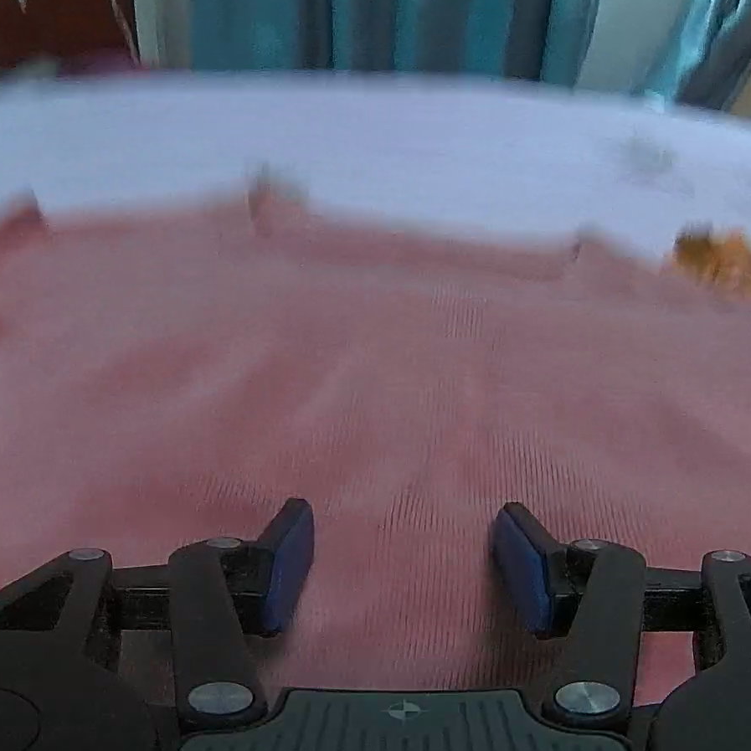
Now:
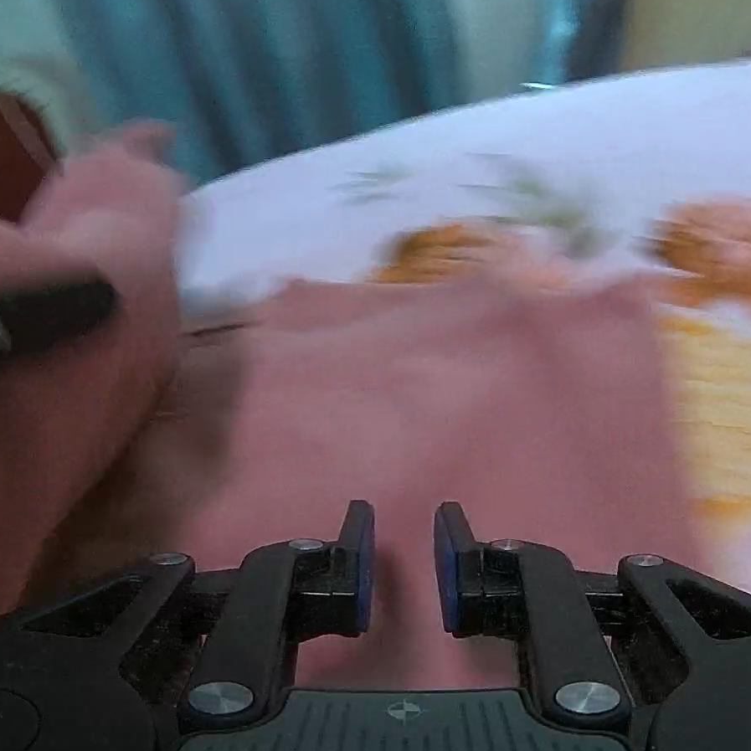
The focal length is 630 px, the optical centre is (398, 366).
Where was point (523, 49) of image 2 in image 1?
[646, 56]
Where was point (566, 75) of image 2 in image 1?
[681, 97]
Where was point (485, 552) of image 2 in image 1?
on the gripper
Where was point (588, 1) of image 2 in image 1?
[721, 37]
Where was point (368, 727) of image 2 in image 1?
on the gripper
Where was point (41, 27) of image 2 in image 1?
out of view
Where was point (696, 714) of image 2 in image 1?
on the gripper
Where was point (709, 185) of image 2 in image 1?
out of view
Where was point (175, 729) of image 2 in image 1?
on the gripper
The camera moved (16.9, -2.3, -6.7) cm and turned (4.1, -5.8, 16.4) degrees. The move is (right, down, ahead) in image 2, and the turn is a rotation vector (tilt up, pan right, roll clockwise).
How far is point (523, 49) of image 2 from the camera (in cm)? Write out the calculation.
In image 1: (646, 56)
Lens distortion: too large to triangulate
Estimated depth: about 122.1 cm
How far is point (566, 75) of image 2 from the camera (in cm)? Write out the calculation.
In image 1: (681, 97)
Lens distortion: too large to triangulate
Estimated depth: about 114.1 cm
